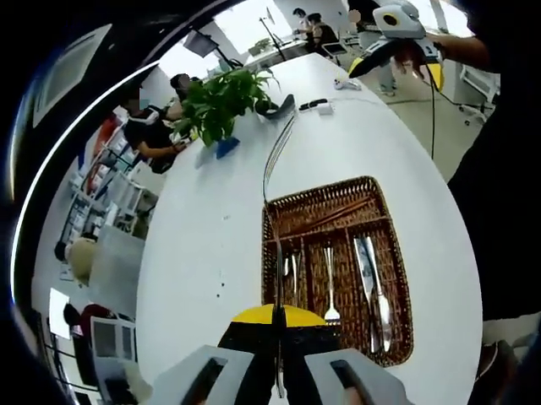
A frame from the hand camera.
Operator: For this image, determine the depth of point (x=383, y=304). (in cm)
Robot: 24.9 cm.
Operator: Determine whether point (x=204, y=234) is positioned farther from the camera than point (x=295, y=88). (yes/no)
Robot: No.
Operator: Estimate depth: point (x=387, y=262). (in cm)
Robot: 27.9 cm.
